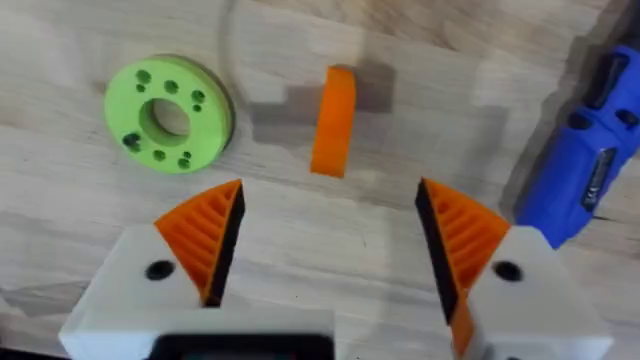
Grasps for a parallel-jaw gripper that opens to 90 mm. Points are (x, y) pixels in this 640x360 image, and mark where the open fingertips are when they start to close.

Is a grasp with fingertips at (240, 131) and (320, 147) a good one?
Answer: No

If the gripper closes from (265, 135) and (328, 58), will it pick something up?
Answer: No

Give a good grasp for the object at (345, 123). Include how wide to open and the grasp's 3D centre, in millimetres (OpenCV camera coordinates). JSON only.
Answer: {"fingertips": [[299, 115], [367, 129]], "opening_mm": 42, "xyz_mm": [6, -32, 222]}

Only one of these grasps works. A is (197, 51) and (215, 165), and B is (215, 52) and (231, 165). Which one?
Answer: A

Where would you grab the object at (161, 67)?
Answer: [[116, 55], [171, 110]]

